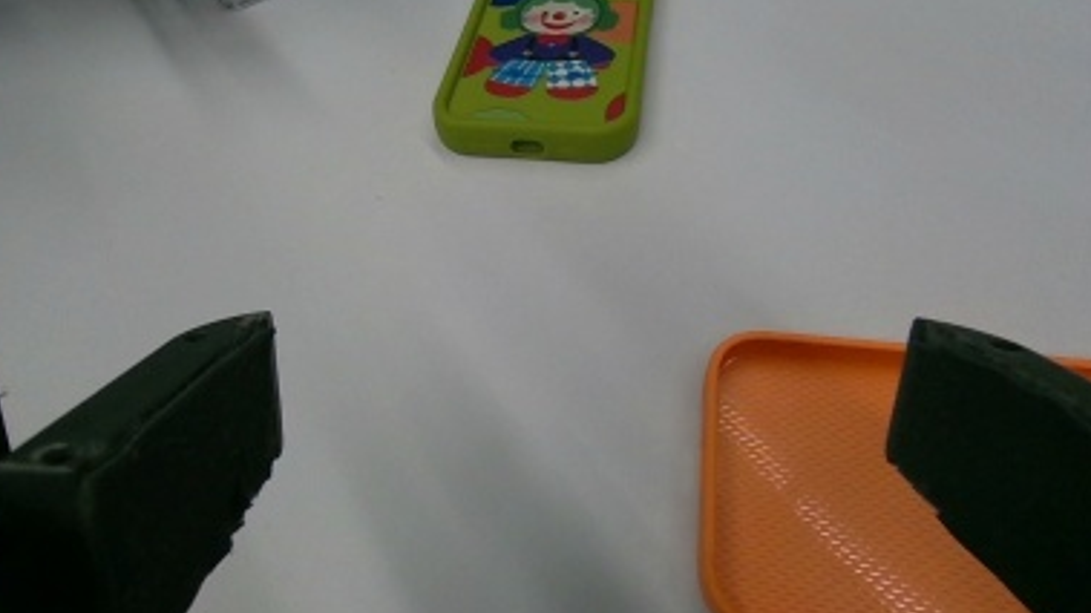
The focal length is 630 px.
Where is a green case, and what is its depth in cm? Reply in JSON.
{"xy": [539, 96], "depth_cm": 22.8}
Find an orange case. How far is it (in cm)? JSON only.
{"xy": [833, 551], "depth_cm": 14.3}
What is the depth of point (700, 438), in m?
0.16
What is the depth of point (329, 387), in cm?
18.4
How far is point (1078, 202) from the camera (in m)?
0.19
